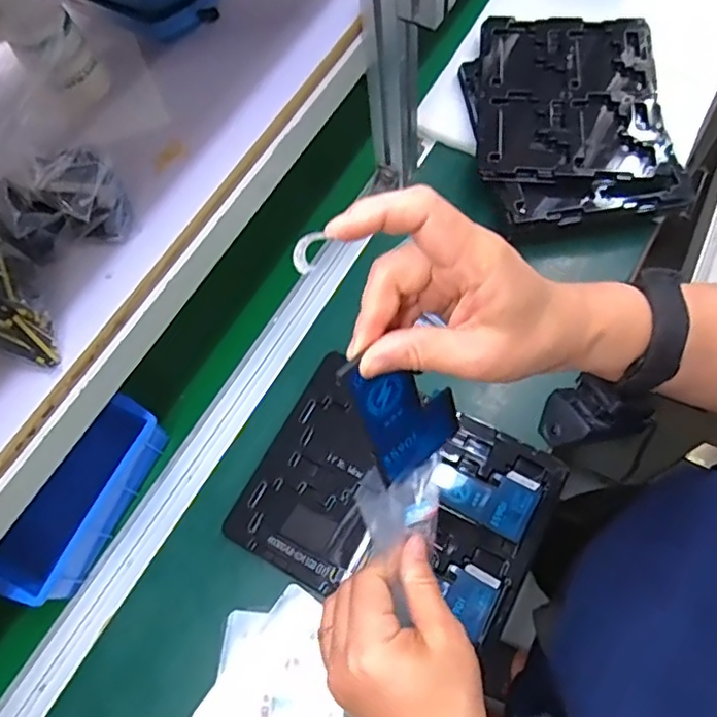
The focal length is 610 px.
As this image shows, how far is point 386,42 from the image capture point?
1.900ft

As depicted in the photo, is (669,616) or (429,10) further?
(429,10)

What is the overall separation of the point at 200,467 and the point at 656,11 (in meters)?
0.989

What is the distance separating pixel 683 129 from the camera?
4.000ft

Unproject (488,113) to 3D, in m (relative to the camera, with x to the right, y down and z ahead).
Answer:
(0.164, -0.307, 0.757)

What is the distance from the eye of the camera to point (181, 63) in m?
0.574

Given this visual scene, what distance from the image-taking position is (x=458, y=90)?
802mm

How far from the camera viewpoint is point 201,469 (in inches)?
25.71

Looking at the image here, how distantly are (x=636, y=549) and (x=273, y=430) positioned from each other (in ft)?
1.235

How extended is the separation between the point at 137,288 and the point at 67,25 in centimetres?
24.7

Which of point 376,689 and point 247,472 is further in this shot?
point 247,472

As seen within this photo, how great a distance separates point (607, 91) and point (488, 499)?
1.746ft

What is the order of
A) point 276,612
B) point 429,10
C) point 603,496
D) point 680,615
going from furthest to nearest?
point 603,496 > point 276,612 > point 429,10 > point 680,615

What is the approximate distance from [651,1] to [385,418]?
0.972 meters

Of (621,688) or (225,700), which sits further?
(225,700)

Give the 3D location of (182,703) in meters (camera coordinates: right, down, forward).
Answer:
(-0.161, 0.316, 0.570)

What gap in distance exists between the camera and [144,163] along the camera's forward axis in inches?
20.21

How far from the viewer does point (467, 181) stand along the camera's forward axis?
2.519 ft

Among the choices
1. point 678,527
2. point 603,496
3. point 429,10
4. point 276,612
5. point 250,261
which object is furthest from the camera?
point 250,261

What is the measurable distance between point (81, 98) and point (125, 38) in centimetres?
8.1

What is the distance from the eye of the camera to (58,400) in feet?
1.489

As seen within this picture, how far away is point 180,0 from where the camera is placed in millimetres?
561

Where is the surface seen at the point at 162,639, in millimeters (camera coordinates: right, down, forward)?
(-189, 270, 597)
